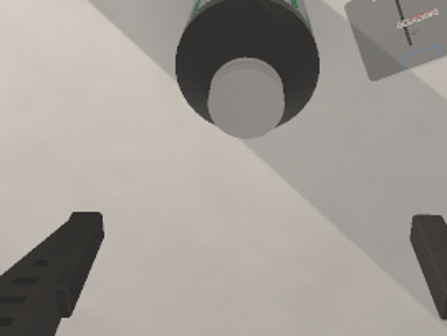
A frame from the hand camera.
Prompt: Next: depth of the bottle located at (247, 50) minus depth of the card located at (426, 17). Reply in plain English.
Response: My estimate is -10.2 centimeters.

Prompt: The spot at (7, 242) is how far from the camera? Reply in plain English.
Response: Looks like 44.3 centimeters.

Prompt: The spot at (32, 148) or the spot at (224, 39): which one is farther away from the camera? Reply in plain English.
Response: I think the spot at (32, 148).

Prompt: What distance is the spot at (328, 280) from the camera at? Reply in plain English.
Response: Roughly 44.8 centimeters.

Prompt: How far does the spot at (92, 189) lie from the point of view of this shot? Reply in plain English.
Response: Close to 41.9 centimeters.

